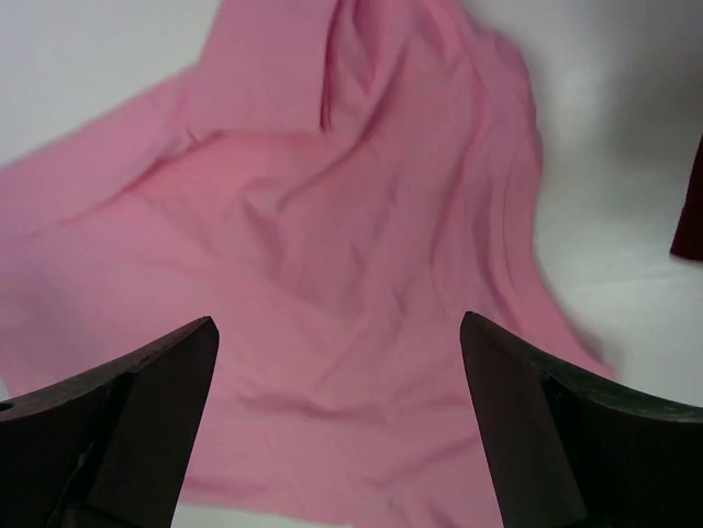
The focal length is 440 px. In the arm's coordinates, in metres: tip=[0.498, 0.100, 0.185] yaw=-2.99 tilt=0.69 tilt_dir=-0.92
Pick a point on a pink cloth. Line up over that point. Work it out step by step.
Pink cloth: at (323, 189)
Where the gripper would land: (429, 237)
Gap right in the picture ≈ -0.071 m
Gap up in the picture ≈ 0.028 m
Picture right, in the arm's axes = (cos(yaw), sin(yaw)) = (cos(-2.99), sin(-2.99)) = (-0.989, -0.151)
Picture up, in the arm's axes = (-sin(yaw), cos(yaw)) = (0.151, -0.989)
Move = gap right * picture right + gap up * picture up = -0.071 * (-0.989, -0.151) + 0.028 * (0.151, -0.989) = (0.074, -0.017) m
Target = tip + move = (0.498, 0.100) + (0.074, -0.017) = (0.572, 0.083) m
Distance to move = sqrt(0.074^2 + (-0.017)^2) = 0.076 m
Already lined up (within 0.02 m)? 0.076 >= 0.02, so no
